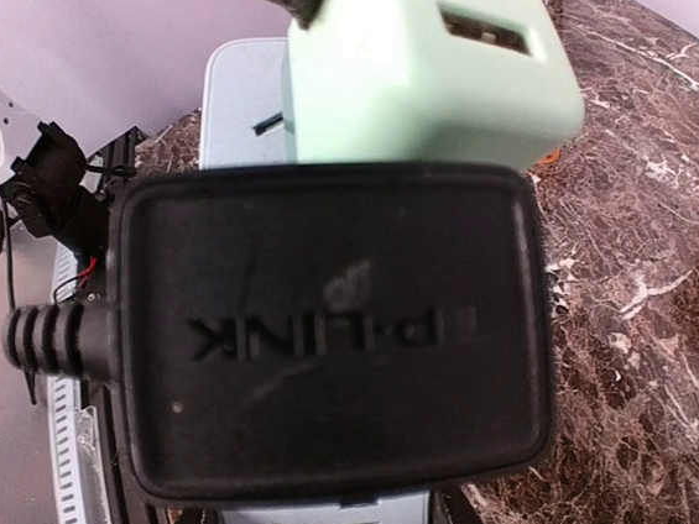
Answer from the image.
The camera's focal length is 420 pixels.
<question>What's the range from the camera to the spot at pixel (603, 173)?</question>
<answer>0.294 m</answer>
<question>What's the camera's distance to the spot at pixel (666, 397)?</question>
<answer>0.200 m</answer>
<question>The spot at pixel (51, 230) farther than the spot at pixel (334, 32) by?</question>
<answer>0.283 m</answer>
<question>The spot at pixel (432, 99) vs the spot at pixel (92, 224): is the first one nearer the camera?</question>
<answer>Yes</answer>
<question>need distance the spot at pixel (432, 99) to the spot at pixel (244, 355)</question>
<answer>0.031 m</answer>
<question>distance from camera to the spot at pixel (244, 355)?</question>
<answer>0.042 m</answer>
<question>What's the length of the vector from the spot at pixel (666, 397) to the spot at pixel (603, 173)?</question>
<answer>0.179 m</answer>
